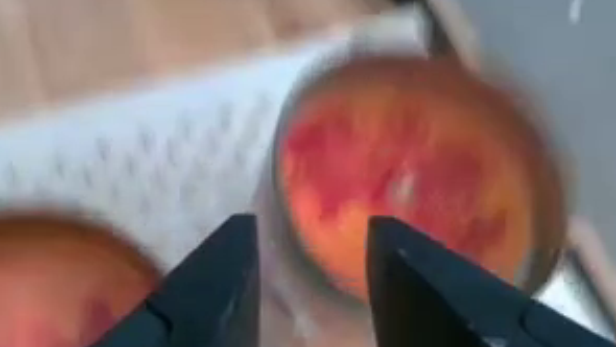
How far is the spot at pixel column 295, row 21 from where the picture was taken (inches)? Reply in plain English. I'd say 18.8 inches.
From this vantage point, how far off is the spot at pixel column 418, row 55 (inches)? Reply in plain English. About 7.3 inches.
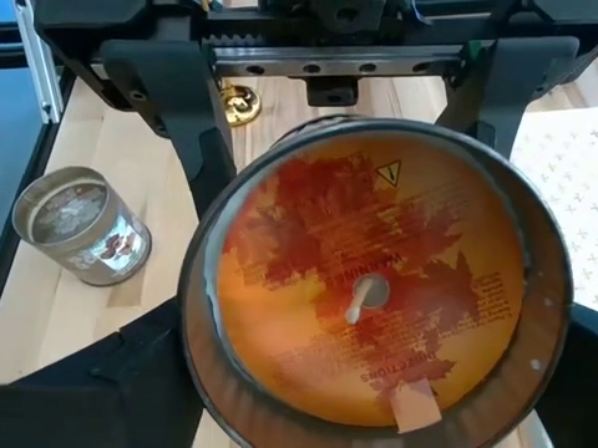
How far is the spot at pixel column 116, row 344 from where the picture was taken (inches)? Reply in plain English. I'd say 2.8 inches.
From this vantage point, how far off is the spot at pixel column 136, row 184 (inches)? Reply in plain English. About 18.0 inches.
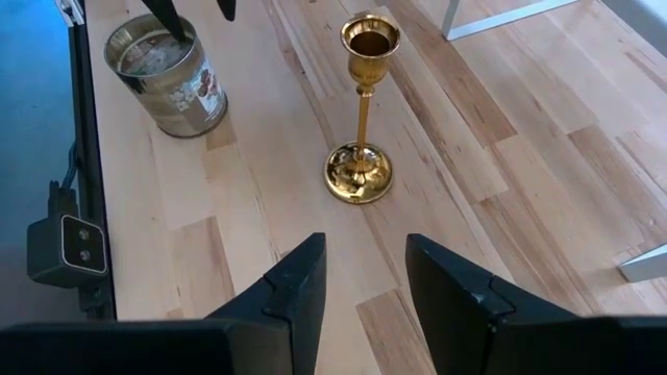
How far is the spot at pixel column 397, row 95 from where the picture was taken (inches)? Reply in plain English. I'd say 14.5 inches.
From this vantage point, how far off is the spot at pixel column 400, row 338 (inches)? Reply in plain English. About 10.4 inches.
